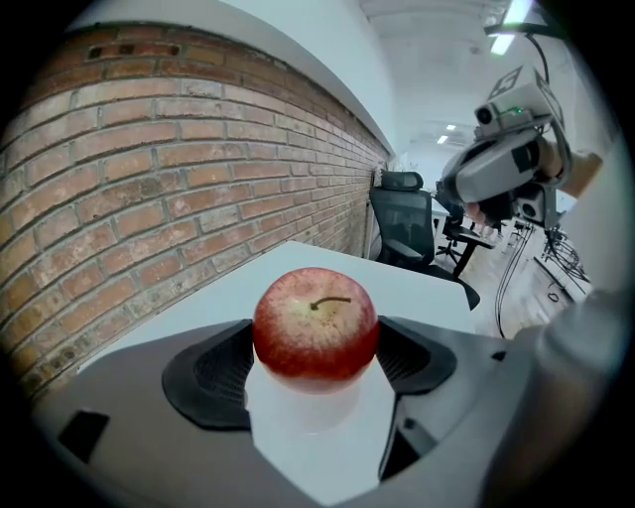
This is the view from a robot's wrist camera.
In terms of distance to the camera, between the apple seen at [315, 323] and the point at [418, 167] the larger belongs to the point at [418, 167].
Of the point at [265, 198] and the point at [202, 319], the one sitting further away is the point at [265, 198].
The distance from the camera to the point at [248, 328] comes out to 6.9 centimetres.
